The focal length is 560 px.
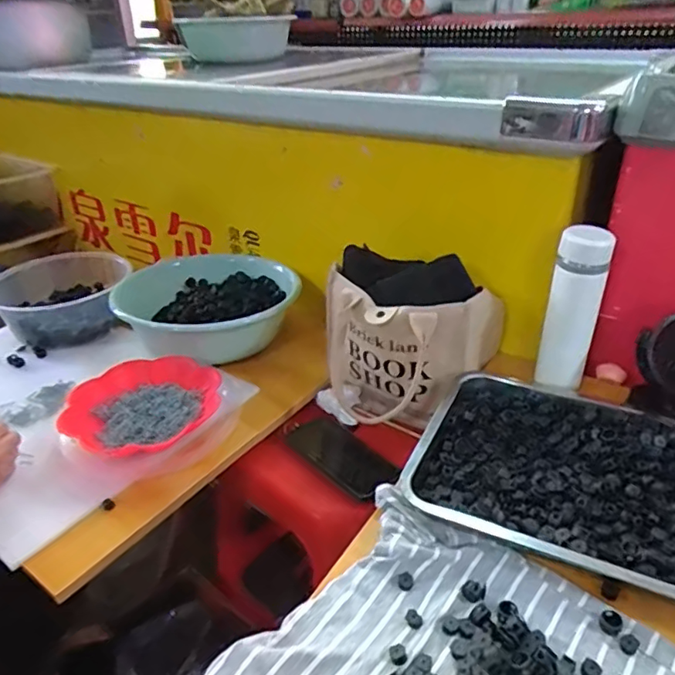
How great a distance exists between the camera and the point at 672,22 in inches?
68.31

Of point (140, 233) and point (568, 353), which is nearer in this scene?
point (568, 353)

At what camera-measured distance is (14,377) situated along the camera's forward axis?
2.867ft

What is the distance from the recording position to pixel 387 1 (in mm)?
2034

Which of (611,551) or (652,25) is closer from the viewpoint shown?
(611,551)

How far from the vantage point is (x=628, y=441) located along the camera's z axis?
598 millimetres

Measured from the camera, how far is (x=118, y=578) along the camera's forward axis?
1.023m

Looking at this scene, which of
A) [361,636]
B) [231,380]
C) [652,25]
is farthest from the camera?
[652,25]

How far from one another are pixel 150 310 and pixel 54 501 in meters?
0.410

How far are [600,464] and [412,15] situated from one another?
189.8 cm

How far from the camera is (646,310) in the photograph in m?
0.720

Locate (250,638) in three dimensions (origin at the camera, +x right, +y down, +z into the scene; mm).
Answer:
(-70, 242, 453)

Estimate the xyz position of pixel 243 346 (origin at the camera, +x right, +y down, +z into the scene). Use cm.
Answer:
(-14.8, 1.4, 88.7)

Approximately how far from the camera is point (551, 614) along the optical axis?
0.475 meters

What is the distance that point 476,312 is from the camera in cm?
70.7

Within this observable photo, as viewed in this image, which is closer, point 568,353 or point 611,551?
point 611,551

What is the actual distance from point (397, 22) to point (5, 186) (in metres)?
1.495

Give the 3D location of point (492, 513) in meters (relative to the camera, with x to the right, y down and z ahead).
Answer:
(0.148, 0.169, 0.538)

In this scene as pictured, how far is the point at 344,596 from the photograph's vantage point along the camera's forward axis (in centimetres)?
49.2

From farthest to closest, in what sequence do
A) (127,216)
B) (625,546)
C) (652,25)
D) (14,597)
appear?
(652,25)
(127,216)
(14,597)
(625,546)

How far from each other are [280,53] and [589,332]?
108.0cm

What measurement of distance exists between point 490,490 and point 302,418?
0.317 metres

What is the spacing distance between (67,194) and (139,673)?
969 mm
